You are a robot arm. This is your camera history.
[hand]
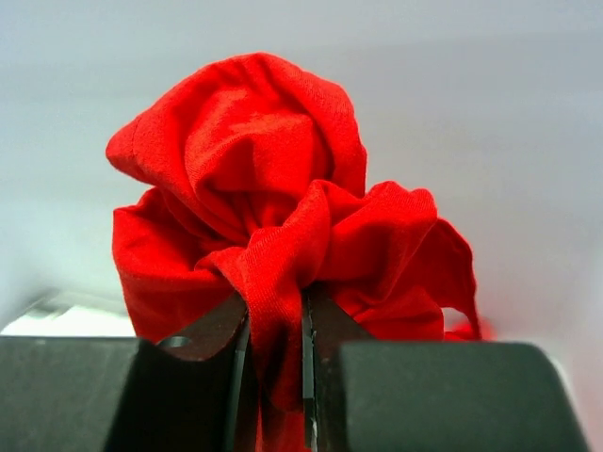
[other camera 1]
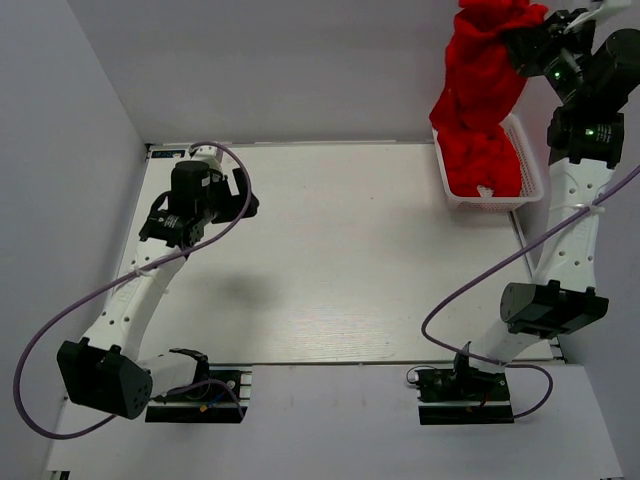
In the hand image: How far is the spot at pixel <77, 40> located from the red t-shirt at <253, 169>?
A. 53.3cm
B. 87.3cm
A.
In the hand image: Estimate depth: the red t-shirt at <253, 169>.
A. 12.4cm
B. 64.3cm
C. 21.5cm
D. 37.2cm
A.
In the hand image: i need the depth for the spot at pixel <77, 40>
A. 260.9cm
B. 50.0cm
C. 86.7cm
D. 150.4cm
B.
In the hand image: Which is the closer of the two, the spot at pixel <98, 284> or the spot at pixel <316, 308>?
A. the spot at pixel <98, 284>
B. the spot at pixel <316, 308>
B.
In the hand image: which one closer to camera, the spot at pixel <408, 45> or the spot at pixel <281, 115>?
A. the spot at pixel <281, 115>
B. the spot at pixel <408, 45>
A.
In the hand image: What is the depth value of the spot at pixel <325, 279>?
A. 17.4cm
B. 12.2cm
B.
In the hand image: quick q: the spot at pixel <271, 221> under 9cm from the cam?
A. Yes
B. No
B.
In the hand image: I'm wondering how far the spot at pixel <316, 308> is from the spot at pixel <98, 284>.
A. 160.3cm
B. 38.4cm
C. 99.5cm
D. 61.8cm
C.
